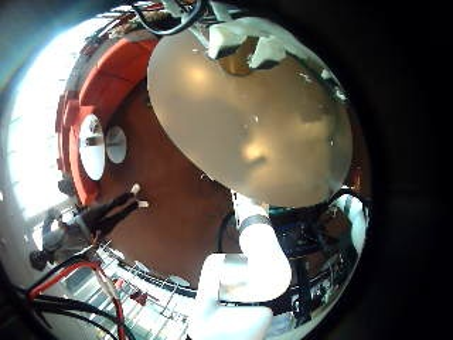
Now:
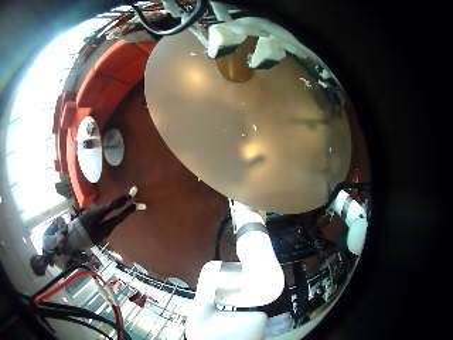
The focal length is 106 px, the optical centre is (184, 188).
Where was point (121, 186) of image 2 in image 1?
[123, 184]
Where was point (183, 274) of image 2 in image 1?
[184, 272]
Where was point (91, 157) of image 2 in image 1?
[93, 155]
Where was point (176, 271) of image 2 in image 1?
[177, 269]
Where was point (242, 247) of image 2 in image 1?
[246, 240]
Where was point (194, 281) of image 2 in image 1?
[195, 279]
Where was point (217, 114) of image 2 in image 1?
[220, 110]
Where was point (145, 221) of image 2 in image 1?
[147, 219]
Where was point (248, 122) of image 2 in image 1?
[250, 121]
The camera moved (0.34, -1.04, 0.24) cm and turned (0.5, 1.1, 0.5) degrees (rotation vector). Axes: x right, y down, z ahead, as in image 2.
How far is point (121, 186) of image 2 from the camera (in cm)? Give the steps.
In image 1: (123, 184)
Lens distortion: too large to triangulate
Estimated depth: about 167.5 cm
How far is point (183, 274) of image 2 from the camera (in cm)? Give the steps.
In image 1: (184, 272)
Lens distortion: too large to triangulate
Estimated depth: about 200.7 cm
